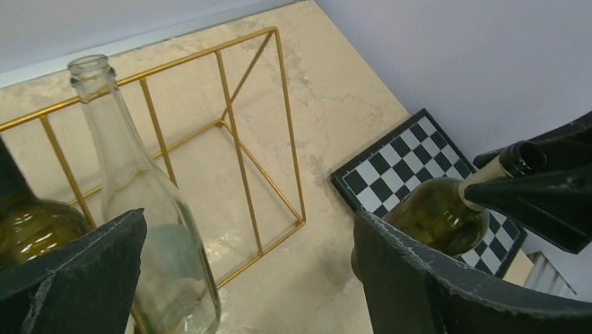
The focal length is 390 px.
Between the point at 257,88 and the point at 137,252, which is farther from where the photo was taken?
the point at 257,88

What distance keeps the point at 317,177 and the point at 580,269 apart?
0.54 meters

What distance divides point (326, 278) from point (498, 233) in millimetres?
380

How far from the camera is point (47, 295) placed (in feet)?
0.26

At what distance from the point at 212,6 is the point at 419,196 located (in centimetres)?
51.4

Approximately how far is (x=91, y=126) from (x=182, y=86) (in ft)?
1.03

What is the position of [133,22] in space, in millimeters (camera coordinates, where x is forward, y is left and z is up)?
(575, 254, 225)

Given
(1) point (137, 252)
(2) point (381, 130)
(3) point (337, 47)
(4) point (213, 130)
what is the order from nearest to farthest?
1. (1) point (137, 252)
2. (4) point (213, 130)
3. (2) point (381, 130)
4. (3) point (337, 47)

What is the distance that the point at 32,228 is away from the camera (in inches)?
10.02

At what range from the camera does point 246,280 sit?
0.50m

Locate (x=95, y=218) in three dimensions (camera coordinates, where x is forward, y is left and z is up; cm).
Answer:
(44.6, 24.0, -6.2)

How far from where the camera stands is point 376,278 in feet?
0.40

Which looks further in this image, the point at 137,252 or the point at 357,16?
the point at 357,16

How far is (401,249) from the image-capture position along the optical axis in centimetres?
10.3

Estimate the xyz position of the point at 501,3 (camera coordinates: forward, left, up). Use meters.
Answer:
(0.637, -0.334, 0.268)

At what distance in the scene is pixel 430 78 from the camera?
0.78 metres

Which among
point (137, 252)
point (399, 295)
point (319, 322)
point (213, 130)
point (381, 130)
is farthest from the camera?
point (381, 130)

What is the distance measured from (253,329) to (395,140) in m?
0.42

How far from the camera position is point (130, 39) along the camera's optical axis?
58.2 cm

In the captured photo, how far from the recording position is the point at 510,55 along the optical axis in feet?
2.18

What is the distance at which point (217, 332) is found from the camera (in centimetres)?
45.8

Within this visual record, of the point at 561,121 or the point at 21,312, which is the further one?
the point at 561,121

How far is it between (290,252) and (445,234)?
0.803ft
